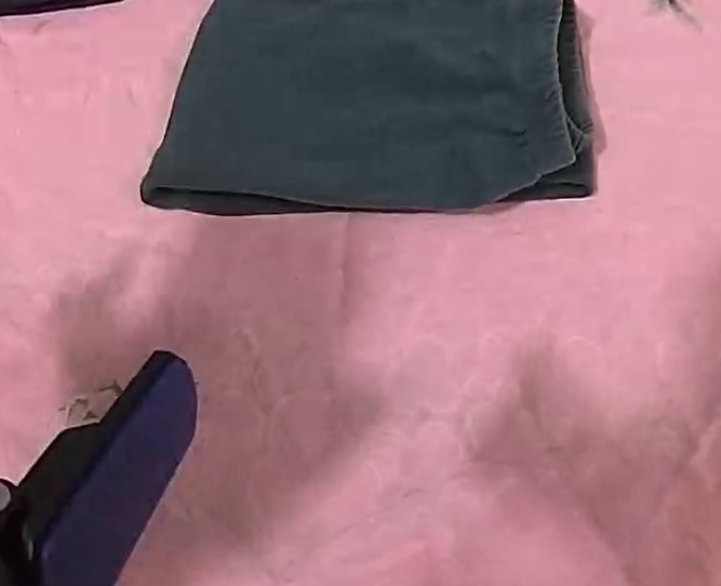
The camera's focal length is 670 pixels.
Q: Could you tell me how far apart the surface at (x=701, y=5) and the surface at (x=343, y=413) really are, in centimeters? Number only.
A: 30.7
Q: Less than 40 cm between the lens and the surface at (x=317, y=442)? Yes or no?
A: yes
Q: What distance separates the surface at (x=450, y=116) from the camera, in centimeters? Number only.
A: 30.6
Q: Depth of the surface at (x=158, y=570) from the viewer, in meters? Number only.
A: 0.269
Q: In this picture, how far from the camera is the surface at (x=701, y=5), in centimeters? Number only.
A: 33.3
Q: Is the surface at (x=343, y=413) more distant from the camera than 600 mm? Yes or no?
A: no
